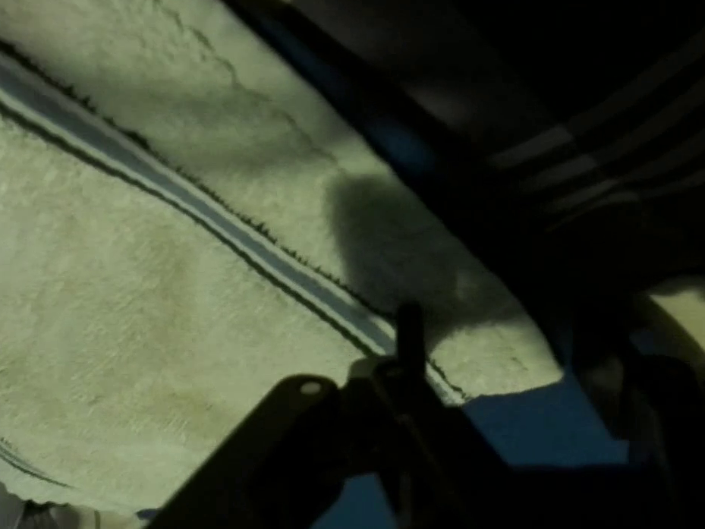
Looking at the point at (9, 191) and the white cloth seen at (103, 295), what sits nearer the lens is the point at (9, 191).
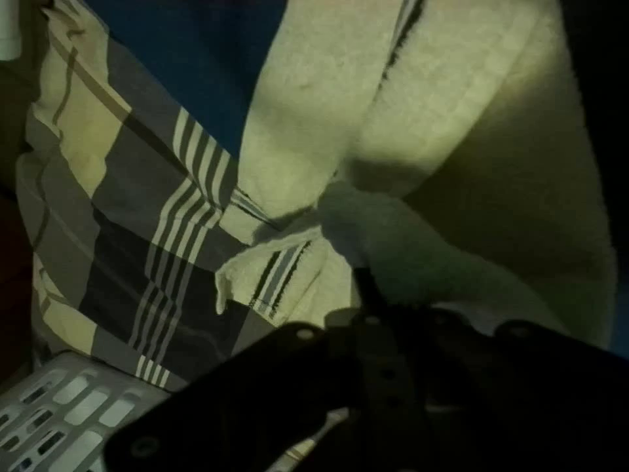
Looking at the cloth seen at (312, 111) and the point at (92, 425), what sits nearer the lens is the cloth seen at (312, 111).
